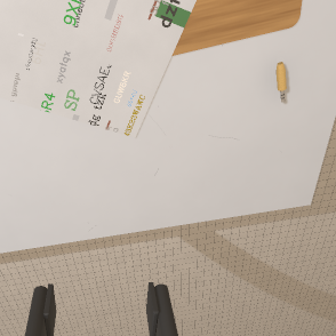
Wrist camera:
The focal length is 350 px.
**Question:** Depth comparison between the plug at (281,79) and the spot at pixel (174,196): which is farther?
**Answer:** spot at pixel (174,196)

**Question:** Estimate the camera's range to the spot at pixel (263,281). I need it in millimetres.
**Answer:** 2006

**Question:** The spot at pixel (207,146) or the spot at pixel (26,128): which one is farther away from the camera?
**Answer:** spot at pixel (207,146)

